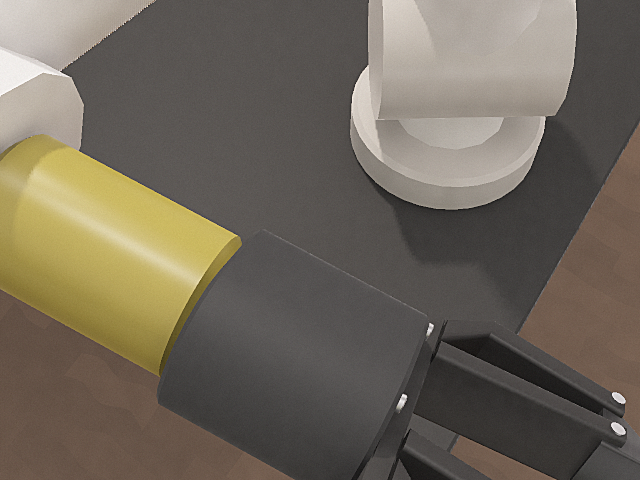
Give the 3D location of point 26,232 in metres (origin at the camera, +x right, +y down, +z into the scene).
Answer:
(-0.076, -0.002, 0.222)

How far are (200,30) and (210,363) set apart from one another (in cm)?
51.7

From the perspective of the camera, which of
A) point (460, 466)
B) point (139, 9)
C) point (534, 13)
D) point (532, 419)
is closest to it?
point (460, 466)

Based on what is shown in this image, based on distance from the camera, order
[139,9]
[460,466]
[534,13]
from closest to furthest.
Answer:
[460,466] < [139,9] < [534,13]

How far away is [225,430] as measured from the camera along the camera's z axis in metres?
0.22

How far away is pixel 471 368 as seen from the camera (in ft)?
0.80

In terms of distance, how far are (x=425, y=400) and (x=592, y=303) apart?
1.45 metres

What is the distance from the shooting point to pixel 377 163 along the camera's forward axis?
0.58 metres

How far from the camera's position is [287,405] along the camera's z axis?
20.8cm

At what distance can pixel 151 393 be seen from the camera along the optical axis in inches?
59.56

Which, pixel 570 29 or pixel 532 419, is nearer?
pixel 532 419

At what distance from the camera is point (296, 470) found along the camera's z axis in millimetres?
216

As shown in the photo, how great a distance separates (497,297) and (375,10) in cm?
20.0

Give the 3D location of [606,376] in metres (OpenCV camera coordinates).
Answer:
(0.512, 0.244, 1.539)

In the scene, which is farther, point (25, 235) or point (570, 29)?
point (570, 29)

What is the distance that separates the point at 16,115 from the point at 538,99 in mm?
365

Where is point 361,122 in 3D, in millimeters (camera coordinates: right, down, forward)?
(29, -81, 592)

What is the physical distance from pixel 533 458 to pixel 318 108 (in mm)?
427

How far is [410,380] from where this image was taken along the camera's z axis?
0.24 metres

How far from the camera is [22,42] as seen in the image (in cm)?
24.1

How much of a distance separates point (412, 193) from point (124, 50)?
0.850 ft

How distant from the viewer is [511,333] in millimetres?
268

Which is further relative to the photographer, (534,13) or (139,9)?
(534,13)
